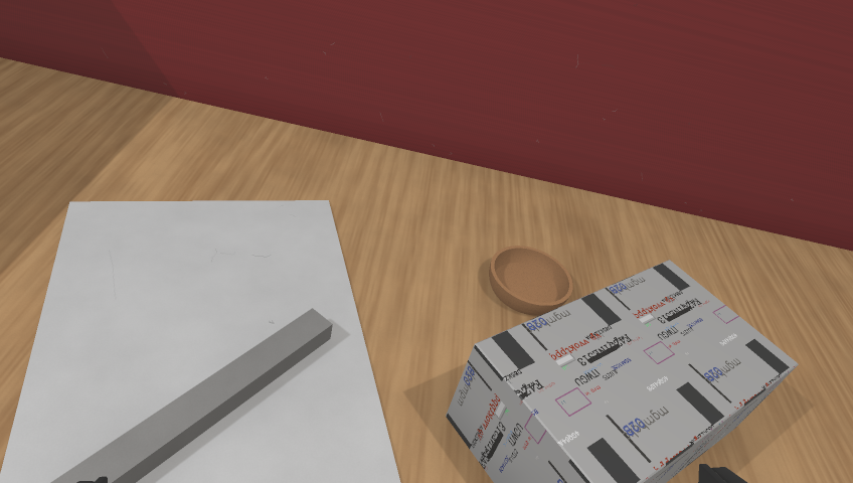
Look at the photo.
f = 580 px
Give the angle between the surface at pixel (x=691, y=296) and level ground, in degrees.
0

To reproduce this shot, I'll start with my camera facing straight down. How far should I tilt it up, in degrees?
51

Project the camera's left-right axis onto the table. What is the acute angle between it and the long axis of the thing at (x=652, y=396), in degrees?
34

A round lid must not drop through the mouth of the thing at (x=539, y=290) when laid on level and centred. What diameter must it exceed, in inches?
2.6

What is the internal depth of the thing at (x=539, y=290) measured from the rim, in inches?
0.6

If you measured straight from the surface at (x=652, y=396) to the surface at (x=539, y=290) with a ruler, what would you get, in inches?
6.8

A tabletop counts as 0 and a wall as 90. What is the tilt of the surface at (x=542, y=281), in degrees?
0

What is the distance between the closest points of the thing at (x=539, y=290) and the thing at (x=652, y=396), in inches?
1.3

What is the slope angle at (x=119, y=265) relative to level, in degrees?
0

